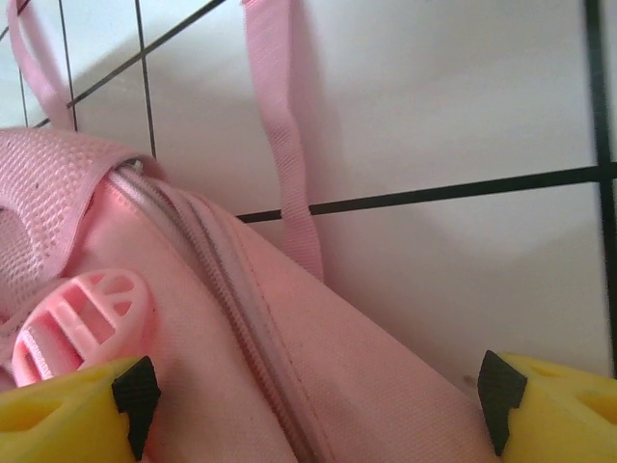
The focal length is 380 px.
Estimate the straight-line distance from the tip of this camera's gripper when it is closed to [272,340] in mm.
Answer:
17

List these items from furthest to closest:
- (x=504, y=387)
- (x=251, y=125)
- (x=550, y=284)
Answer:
(x=251, y=125)
(x=550, y=284)
(x=504, y=387)

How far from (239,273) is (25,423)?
0.192ft

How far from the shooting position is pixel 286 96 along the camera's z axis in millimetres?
152

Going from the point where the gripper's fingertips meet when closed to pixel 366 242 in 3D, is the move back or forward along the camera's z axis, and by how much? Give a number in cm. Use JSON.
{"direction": "forward", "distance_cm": 4.2}

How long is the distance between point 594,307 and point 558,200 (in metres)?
0.029

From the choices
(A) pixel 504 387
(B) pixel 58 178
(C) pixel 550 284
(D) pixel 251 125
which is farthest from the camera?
(D) pixel 251 125

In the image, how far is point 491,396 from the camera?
0.088 metres

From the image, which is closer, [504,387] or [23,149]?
[504,387]

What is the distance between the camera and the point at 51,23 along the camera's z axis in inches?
11.23

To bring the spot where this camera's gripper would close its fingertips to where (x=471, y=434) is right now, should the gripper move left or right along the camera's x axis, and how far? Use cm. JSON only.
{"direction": "right", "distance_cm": 3.9}

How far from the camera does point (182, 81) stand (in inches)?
7.58

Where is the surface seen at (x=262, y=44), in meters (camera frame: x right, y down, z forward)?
(-0.019, -0.079, 0.158)

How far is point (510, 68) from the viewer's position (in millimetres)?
103

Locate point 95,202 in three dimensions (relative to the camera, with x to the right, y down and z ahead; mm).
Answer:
(-73, -12, 131)

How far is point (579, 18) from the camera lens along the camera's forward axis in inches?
3.68

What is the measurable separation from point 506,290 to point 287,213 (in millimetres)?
85

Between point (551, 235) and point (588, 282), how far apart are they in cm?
1.4

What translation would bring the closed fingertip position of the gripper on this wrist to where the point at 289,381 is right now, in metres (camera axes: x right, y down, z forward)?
(-0.007, 0.004, 0.007)

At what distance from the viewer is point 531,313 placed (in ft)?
0.345

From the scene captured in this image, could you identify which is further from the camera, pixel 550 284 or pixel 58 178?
pixel 58 178

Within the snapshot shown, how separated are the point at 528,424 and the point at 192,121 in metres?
0.181

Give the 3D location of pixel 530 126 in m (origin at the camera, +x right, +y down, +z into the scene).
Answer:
(0.060, -0.029, 0.102)

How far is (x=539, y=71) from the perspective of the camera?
0.099 meters

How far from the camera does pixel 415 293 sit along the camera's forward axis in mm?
126

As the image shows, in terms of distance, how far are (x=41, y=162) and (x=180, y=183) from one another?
0.070m

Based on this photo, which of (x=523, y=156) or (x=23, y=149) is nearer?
(x=523, y=156)
